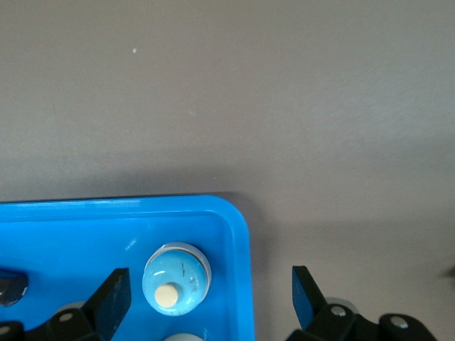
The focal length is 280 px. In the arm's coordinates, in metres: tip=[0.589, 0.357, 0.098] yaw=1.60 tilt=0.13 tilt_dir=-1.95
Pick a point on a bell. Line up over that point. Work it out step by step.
Bell: pixel (178, 278)
Spot straight below the gripper: (226, 234)
Gap right in the picture ≈ -0.041 m
Gap up in the picture ≈ -0.037 m
Picture right, in the arm's axes = (cos(yaw), sin(yaw)) = (cos(1.60), sin(1.60)) = (-0.029, 1.000)
Picture up, in the arm's axes = (-sin(yaw), cos(yaw)) = (-1.000, -0.029)
Move = gap right * picture right + gap up * picture up = -0.041 * (-0.029, 1.000) + (-0.037) * (-1.000, -0.029) = (0.038, -0.040) m
Goal = tip + move = (0.589, 0.357) + (0.038, -0.040) = (0.627, 0.317) m
Distance to move = sqrt(0.038^2 + (-0.040)^2) = 0.055 m
Lined up already (within 0.02 m)? 0.055 >= 0.02, so no
